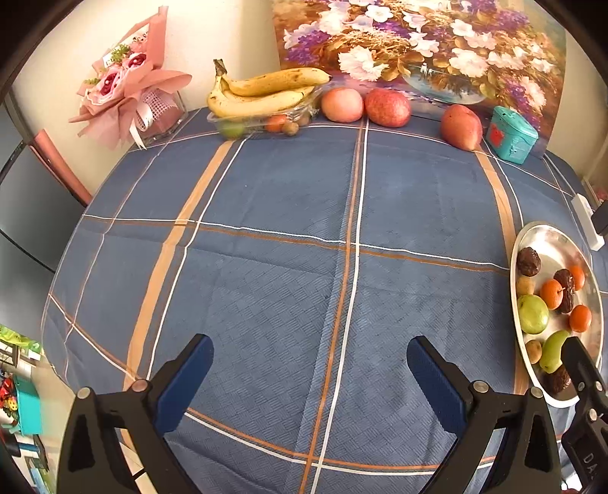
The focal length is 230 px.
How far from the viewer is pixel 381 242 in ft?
0.777

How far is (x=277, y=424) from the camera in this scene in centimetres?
17.0

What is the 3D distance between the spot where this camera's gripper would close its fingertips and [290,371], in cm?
8.5

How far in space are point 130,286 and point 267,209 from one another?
8.65 inches

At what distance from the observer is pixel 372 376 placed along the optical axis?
0.181 m

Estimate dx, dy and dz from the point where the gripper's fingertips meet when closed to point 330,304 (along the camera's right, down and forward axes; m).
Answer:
(0.021, 0.000, 0.084)

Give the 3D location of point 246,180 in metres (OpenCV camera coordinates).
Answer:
(-0.085, -0.122, 0.303)

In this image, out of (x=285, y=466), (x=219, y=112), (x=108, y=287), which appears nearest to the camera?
(x=285, y=466)

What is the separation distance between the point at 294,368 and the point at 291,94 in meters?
0.380

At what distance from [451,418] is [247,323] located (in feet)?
0.629

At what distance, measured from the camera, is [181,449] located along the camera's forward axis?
158 millimetres

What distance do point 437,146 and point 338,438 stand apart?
0.406 metres

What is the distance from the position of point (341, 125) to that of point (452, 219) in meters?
0.238

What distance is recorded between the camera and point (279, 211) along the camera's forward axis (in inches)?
10.65

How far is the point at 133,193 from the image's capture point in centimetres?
35.0

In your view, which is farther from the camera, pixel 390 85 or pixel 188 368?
pixel 390 85

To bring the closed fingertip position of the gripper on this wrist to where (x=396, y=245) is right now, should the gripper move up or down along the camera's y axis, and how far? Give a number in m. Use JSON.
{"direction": "up", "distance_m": 0.058}

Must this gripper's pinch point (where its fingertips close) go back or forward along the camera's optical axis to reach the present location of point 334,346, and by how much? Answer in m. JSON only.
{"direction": "forward", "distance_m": 0.066}

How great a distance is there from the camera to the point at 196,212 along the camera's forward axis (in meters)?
0.290

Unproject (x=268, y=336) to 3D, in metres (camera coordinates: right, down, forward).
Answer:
(-0.037, 0.064, 0.208)

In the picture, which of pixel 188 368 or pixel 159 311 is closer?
pixel 188 368

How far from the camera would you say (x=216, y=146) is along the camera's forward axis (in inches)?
14.17

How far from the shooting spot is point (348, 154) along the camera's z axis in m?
0.300

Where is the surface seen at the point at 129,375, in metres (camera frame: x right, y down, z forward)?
(-0.218, 0.132, 0.199)

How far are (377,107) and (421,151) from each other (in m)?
0.103

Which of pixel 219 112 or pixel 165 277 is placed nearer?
pixel 165 277

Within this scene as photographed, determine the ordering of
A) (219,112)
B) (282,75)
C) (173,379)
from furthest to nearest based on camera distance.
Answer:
(219,112) > (282,75) > (173,379)
